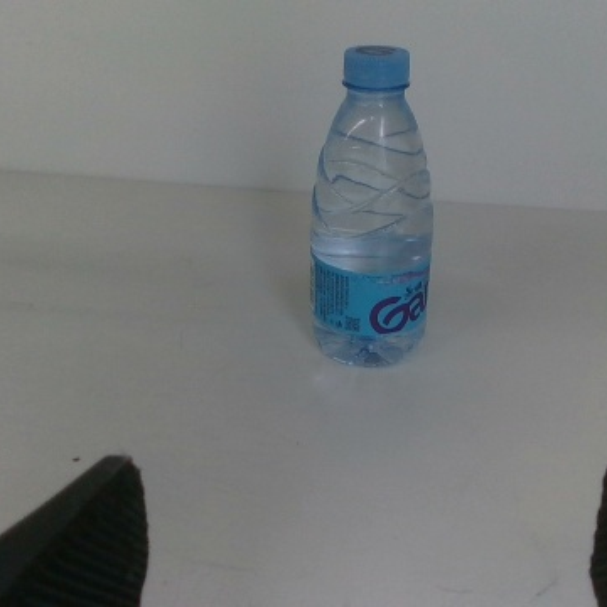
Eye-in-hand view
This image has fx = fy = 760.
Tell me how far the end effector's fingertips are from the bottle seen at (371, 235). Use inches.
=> 10.7
